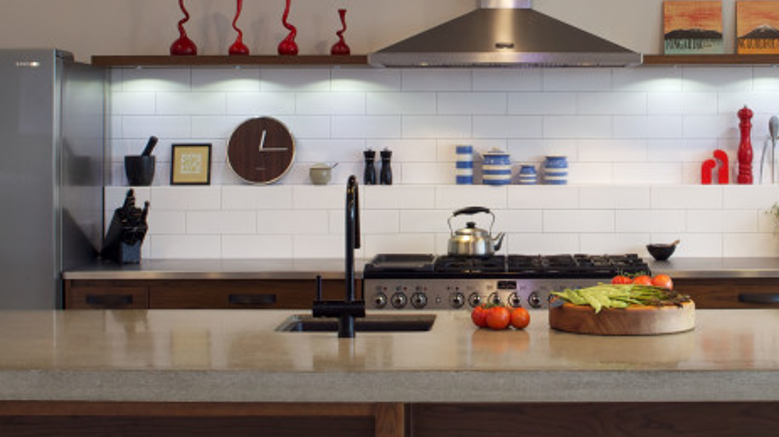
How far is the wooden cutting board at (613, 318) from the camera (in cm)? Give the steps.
Edges: (549, 320), (696, 318)
Actual size ≈ 36.0 cm
Apparent size = √((696 − 549)² + (320 − 318)²) = 147 px
Focal length ≈ 1230 px
Distance from the camera = focal length × actual size ÷ apparent size = 1230 × 36.0 ÷ 147 = 301.2 cm
